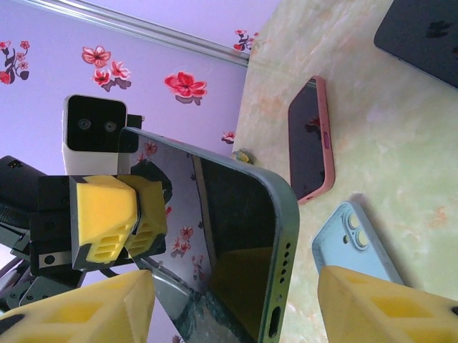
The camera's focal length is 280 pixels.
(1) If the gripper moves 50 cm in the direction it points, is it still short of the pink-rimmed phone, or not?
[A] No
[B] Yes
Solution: A
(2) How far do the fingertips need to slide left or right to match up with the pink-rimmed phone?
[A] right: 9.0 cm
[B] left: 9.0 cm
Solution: A
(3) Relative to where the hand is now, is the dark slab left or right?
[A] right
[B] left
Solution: A
